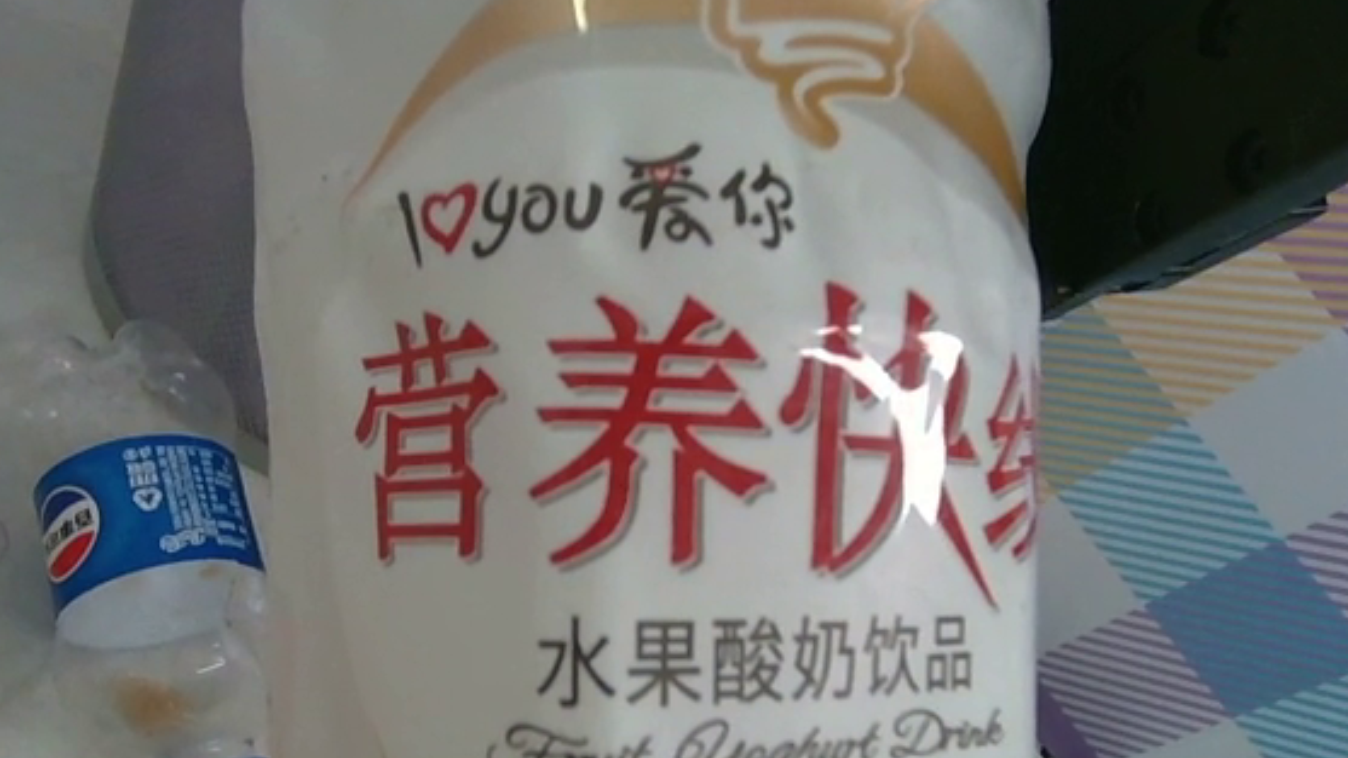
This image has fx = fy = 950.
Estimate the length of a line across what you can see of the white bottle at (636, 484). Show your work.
Real span ~ 4.8 cm
Edges: (274, 484), (1032, 484)
Span in the image = 1032 - 274 = 758 px
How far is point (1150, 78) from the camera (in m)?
0.11
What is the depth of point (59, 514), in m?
0.26
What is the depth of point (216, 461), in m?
0.28
